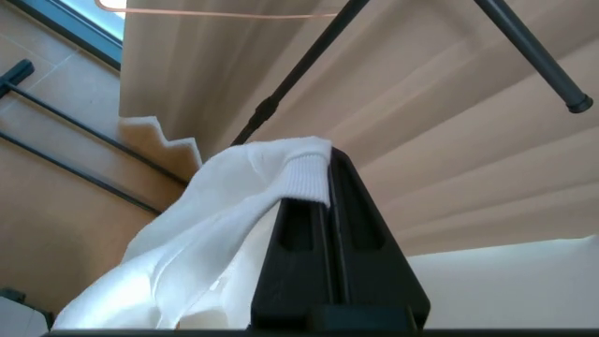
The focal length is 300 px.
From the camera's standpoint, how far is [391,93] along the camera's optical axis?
29.81 inches

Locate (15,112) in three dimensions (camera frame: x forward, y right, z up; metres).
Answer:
(1.077, -1.004, 0.192)

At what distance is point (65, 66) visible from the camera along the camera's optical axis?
3.907 ft

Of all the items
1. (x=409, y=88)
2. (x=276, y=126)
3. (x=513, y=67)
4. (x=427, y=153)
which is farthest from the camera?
(x=276, y=126)

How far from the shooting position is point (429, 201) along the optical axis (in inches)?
42.38

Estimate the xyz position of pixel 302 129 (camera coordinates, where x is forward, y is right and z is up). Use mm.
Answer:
(1016, 21, 123)

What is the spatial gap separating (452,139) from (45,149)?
4.425 feet

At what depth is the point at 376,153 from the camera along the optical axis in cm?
94.9

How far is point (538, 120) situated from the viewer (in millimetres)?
666

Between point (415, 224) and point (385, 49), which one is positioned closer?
point (385, 49)

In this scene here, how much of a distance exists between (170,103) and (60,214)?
0.548 metres

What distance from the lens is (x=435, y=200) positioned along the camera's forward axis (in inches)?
41.38

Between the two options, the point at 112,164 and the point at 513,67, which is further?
the point at 112,164

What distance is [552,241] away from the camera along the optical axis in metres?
0.970

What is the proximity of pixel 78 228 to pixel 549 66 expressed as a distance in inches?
53.01

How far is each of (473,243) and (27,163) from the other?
165.5cm

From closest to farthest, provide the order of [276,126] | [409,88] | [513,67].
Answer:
[513,67]
[409,88]
[276,126]

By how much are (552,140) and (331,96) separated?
1.756ft

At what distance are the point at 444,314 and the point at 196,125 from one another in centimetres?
122.9

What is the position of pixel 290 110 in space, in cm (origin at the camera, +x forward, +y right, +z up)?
(98.1, -1.9, 17.9)

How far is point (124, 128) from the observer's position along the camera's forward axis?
1.242 m

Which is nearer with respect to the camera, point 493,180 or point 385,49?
point 385,49

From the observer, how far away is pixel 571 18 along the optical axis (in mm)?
523
